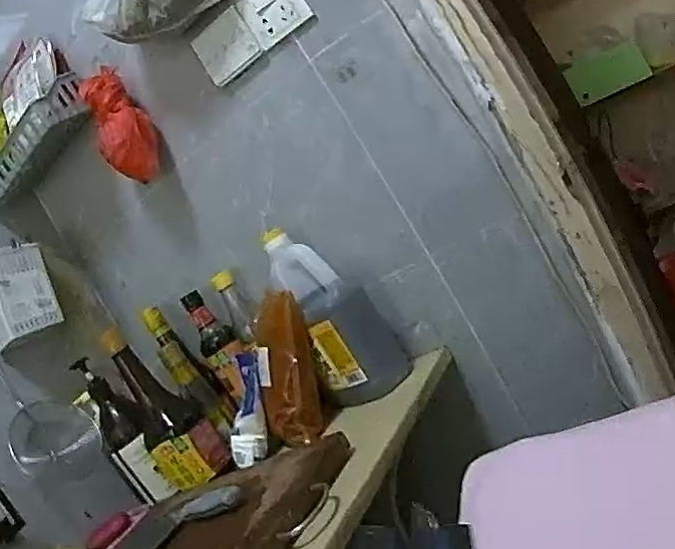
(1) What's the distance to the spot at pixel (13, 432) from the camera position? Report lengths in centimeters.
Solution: 82.4 cm, roughly.
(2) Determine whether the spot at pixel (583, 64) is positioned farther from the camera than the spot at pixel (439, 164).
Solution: yes
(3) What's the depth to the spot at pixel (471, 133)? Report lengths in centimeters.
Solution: Its depth is about 71.6 cm.
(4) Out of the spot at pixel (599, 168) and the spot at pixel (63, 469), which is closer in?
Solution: I'd say the spot at pixel (63, 469).
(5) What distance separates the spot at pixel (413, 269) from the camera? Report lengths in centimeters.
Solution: 79.6 cm or so.
